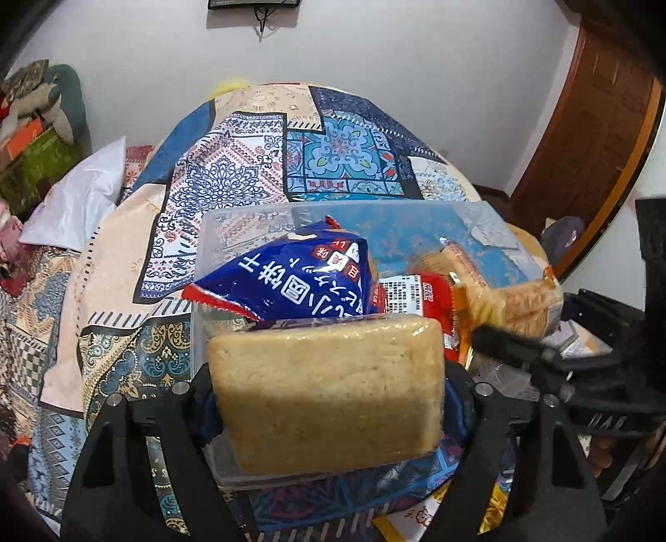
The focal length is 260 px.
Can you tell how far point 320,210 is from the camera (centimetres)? Approximately 28.7 cm.
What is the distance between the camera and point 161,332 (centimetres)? Approximately 16.5 cm.
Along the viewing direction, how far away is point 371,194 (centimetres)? Approximately 38.9 cm.
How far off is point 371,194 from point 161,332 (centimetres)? Approximately 34.1 cm.
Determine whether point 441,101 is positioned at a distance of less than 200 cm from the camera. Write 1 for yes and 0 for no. 1
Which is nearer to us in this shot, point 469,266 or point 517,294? Point 517,294.
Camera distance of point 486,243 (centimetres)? Approximately 30.9 cm.
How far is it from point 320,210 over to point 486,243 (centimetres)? Approximately 23.0 cm.
